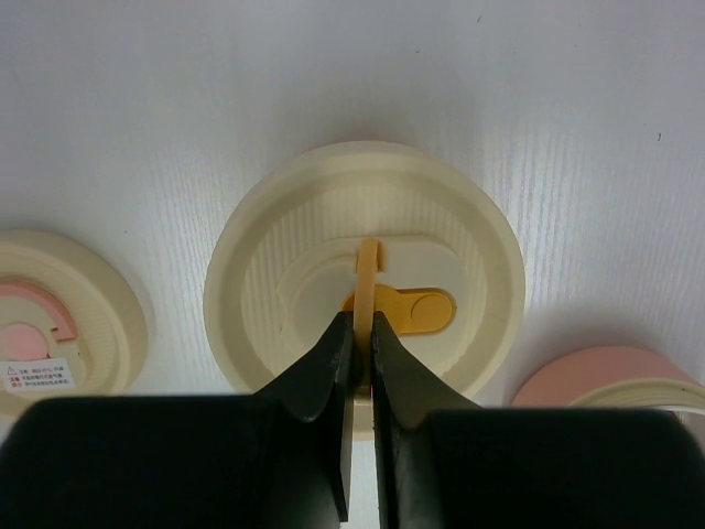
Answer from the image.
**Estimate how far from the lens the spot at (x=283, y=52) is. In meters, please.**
Estimated at 0.197 m.

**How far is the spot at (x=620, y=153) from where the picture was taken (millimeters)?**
I'd say 211 mm.

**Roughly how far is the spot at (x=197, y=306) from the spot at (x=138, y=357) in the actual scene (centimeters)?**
4.6 cm or so.

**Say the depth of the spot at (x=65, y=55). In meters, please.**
Around 0.199 m.

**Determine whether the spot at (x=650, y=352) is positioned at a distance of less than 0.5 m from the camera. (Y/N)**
Y

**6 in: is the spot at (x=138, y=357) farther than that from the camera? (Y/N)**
Y

